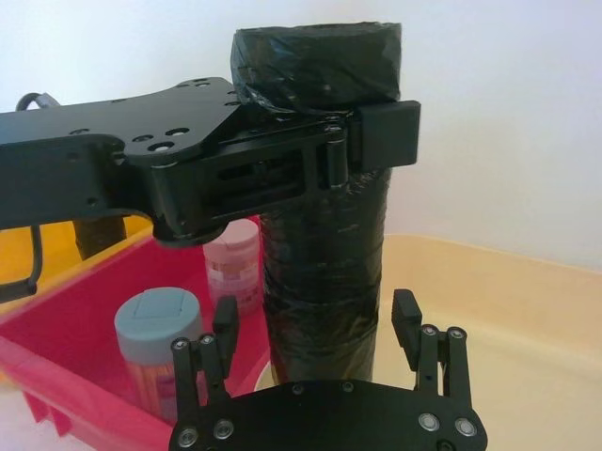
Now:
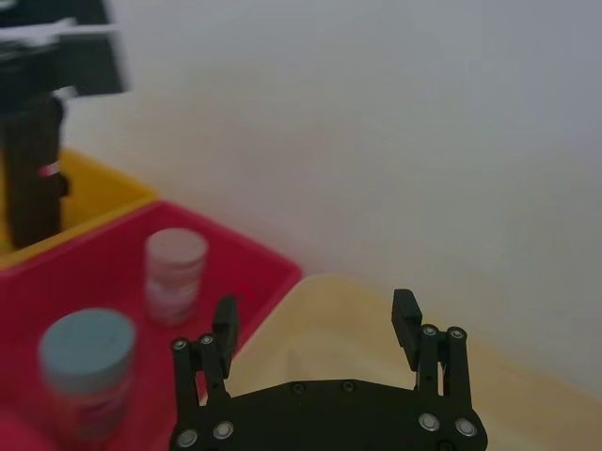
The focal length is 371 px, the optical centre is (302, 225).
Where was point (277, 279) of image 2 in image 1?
hidden
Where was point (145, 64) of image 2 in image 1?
hidden
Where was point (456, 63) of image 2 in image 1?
out of view
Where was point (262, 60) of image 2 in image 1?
hidden
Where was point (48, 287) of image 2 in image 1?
[118, 292]
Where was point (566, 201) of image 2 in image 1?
out of view
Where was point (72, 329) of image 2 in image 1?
[139, 306]
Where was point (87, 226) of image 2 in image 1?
[145, 233]
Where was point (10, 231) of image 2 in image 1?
[83, 257]
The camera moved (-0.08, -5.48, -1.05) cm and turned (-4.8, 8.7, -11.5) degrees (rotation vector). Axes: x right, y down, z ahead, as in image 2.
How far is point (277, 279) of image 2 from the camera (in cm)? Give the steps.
In image 1: hidden, so can't triangulate
Depth ≈ 36.1 cm
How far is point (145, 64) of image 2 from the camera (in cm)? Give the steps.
In image 1: hidden, so can't triangulate
Depth ≈ 42.1 cm
